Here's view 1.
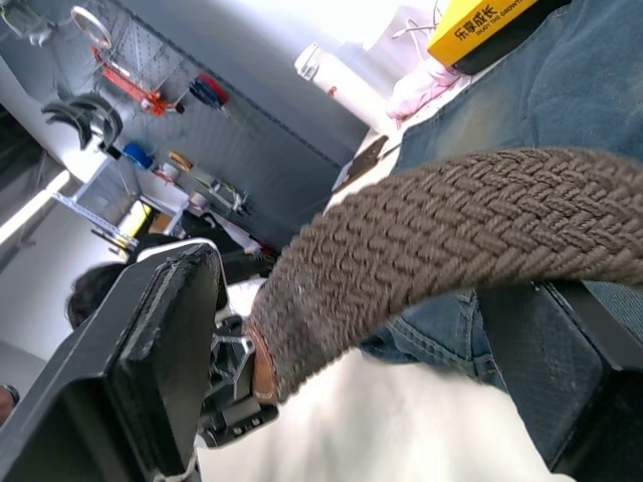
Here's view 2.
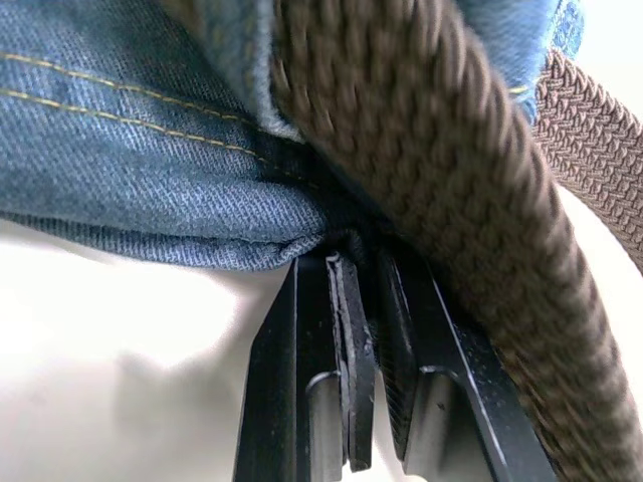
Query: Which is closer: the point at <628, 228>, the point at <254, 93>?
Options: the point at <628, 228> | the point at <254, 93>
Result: the point at <254, 93>
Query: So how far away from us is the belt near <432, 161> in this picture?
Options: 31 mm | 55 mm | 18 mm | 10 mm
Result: 55 mm
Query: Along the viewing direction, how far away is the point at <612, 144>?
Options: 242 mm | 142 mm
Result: 142 mm
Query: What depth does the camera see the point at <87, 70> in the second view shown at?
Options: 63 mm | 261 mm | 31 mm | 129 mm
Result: 63 mm
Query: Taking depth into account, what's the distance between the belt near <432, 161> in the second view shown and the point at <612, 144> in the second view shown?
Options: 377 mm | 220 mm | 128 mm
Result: 128 mm
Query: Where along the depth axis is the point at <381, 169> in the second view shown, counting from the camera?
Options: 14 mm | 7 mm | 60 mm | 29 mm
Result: 60 mm
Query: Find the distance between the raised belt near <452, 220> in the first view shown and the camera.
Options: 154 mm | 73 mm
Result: 73 mm
